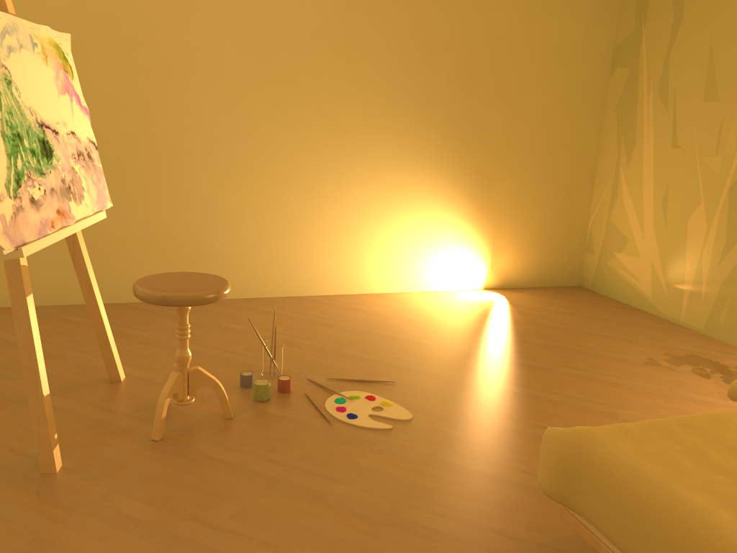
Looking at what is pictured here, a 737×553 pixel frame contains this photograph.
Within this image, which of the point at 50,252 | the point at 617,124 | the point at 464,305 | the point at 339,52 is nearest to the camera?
the point at 50,252

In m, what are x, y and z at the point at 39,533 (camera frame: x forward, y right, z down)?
(1.77, -0.91, 0.71)

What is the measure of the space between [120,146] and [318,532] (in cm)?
270

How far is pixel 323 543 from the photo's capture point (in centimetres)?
180

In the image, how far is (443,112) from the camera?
4342 millimetres

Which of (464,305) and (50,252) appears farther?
(464,305)

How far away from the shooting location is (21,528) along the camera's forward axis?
1.78 meters

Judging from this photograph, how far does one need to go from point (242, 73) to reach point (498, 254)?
2.23 metres

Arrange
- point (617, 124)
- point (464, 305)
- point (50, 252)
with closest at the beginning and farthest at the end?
point (50, 252) < point (464, 305) < point (617, 124)

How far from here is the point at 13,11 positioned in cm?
221

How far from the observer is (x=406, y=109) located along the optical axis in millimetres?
4244

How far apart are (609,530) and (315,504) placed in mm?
898

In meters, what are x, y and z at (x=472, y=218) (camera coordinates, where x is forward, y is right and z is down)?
(4.62, 0.75, -0.42)

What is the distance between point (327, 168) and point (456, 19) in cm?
131

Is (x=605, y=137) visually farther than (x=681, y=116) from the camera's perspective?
Yes

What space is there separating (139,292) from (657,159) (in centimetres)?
357

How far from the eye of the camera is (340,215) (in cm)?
427

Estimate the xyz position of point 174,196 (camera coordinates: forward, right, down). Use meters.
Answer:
(3.87, -1.18, -0.48)

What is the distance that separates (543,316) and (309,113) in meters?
1.99

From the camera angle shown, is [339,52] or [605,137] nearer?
[339,52]

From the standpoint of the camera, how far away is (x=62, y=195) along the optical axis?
7.49 ft

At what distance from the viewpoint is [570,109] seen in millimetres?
4683

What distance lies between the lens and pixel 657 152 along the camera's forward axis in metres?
4.32
